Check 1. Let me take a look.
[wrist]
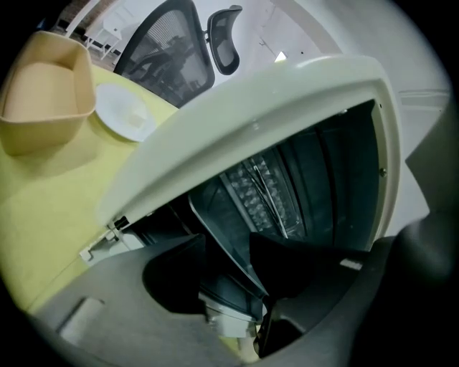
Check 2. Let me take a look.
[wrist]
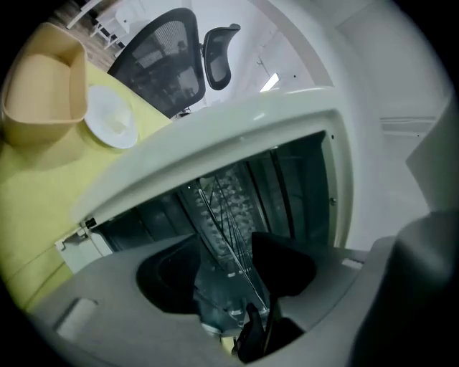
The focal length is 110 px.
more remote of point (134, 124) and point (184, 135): point (134, 124)
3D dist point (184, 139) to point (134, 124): 29.9 centimetres
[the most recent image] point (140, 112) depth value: 24.9 centimetres
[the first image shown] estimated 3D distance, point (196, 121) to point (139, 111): 23.6 centimetres
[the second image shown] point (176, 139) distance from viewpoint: 4.1 centimetres
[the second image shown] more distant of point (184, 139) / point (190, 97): point (190, 97)
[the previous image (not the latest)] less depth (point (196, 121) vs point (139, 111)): point (196, 121)
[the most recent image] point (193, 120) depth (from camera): 4.1 centimetres
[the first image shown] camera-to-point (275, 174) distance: 28.5 centimetres
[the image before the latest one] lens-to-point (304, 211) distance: 25.7 centimetres
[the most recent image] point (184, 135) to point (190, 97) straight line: 67.5 centimetres
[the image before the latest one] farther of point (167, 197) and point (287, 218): point (287, 218)
